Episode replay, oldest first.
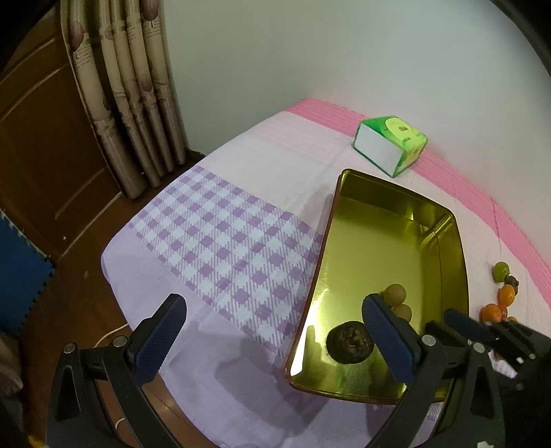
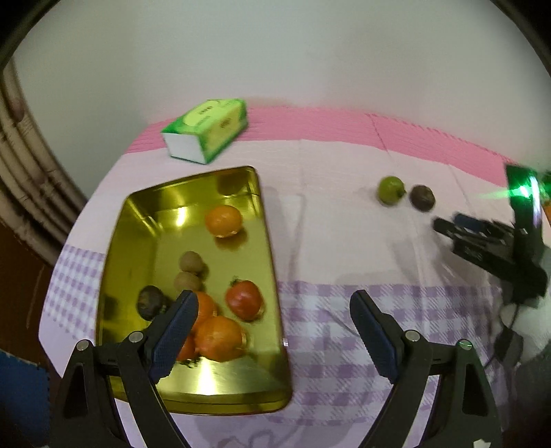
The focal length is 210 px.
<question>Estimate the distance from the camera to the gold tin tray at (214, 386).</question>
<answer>15.1 centimetres.</answer>
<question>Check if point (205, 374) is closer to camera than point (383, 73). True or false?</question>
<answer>True.</answer>
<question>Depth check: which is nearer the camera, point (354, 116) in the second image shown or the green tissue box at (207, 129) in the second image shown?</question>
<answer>The green tissue box at (207, 129) in the second image shown.</answer>
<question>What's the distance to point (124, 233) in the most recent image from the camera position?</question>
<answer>21.3 centimetres.</answer>
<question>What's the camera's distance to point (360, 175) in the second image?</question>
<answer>28.3 centimetres.</answer>
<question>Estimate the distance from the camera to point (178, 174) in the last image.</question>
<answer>31.6 centimetres.</answer>
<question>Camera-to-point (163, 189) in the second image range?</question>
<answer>23.5 centimetres.</answer>
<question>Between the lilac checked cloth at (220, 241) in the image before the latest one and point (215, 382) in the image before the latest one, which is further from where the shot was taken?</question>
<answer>The lilac checked cloth at (220, 241) in the image before the latest one.</answer>
